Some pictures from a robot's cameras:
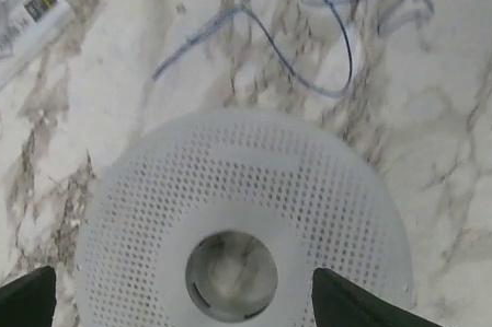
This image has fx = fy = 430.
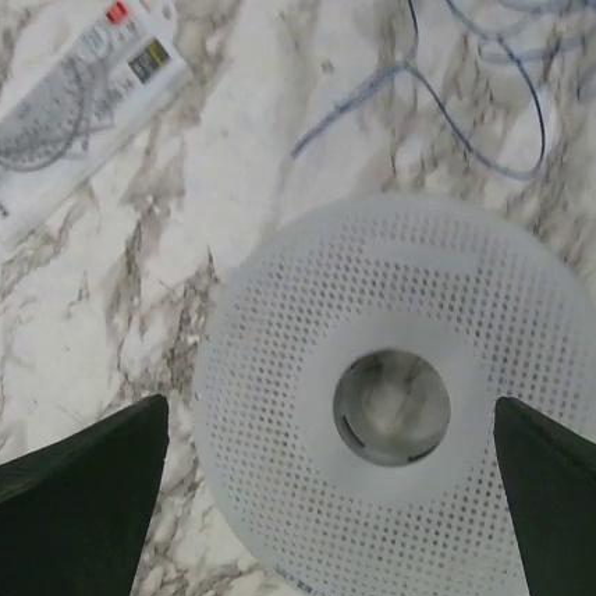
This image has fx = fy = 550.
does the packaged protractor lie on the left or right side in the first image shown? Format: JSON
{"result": "left"}
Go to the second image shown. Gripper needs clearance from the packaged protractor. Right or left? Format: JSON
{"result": "right"}
